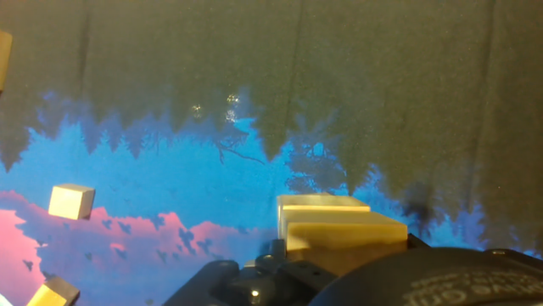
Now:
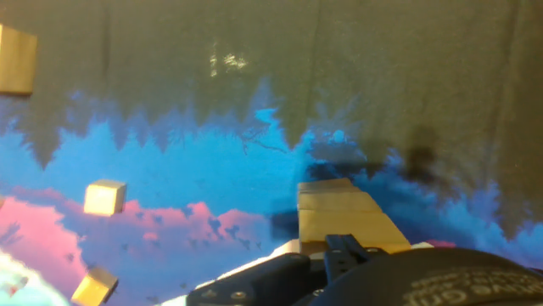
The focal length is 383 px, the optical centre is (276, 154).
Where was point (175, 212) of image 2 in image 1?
[144, 221]
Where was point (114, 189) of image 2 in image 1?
[80, 192]
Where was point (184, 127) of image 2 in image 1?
[159, 133]
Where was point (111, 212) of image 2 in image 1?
[76, 217]
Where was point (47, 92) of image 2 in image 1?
[20, 91]
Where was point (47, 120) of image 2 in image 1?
[18, 120]
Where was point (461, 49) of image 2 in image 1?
[440, 68]
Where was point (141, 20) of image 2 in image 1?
[122, 24]
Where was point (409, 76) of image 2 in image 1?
[389, 91]
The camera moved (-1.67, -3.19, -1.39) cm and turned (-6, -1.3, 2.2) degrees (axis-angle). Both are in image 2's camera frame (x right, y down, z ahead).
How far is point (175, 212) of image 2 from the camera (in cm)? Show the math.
In image 1: (144, 221)
Lens distortion: small
With the camera's turn undone = (144, 221) rotated by (6, 1.3, -2.2) degrees = (157, 185)
Disparity in y = 185 − 212 = -27 px
Pixels from centre = 185 − 154 = 31 px
Depth = (focal length × move down − pixels from centre × move ahead) / disparity = (383 × (-3.19) − 31 × (-1.39)) / (-27) = (-1221.77 − (-43.09)) / (-27) = -1178.68 / (-27) = 43.7 cm
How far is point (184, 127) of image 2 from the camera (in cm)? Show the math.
In image 1: (159, 133)
Lens distortion: small
With the camera's turn undone = (159, 133) rotated by (6, 1.3, -2.2) degrees = (166, 97)
Disparity in y = 97 − 127 = -30 px
Pixels from centre = 97 − 154 = -57 px
Depth = (focal length × move down − pixels from centre × move ahead) / disparity = (383 × (-3.19) − (-57) × (-1.39)) / (-30) = (-1221.77 − 79.23) / (-30) = -1301 / (-30) = 43.4 cm
